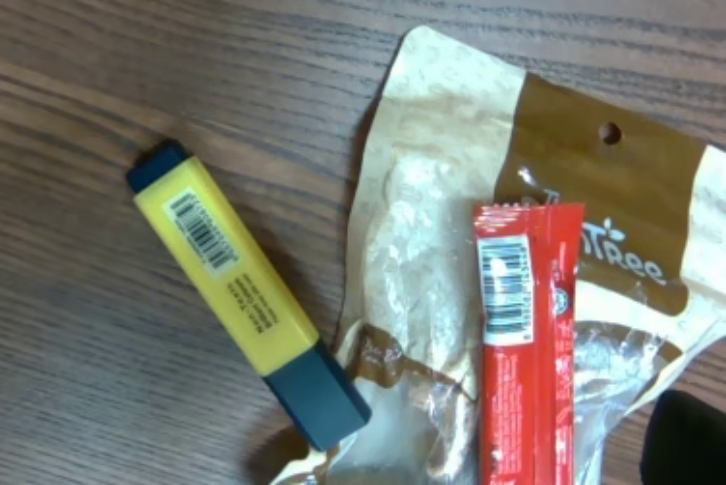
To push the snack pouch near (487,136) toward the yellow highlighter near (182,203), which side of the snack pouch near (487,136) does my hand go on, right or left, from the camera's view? right
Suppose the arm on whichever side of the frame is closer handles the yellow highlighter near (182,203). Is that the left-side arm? yes
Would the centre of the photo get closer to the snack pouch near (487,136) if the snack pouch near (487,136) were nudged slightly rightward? no
